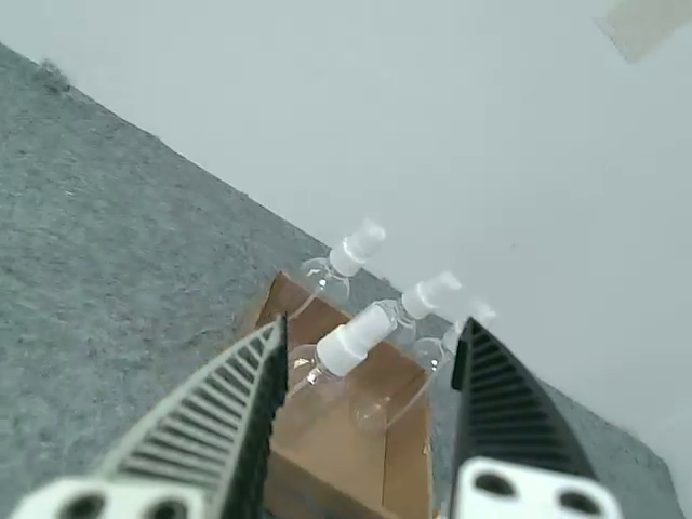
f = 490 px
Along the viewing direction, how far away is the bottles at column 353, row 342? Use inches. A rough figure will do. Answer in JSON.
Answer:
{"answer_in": 10}
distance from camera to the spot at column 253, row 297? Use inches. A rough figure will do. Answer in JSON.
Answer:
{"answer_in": 17}
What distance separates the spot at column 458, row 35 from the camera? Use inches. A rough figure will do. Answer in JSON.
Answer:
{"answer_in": 18}
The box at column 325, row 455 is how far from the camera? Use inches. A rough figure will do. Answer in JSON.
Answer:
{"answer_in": 14}
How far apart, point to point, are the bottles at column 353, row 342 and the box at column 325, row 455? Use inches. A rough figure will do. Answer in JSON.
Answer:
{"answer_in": 6}
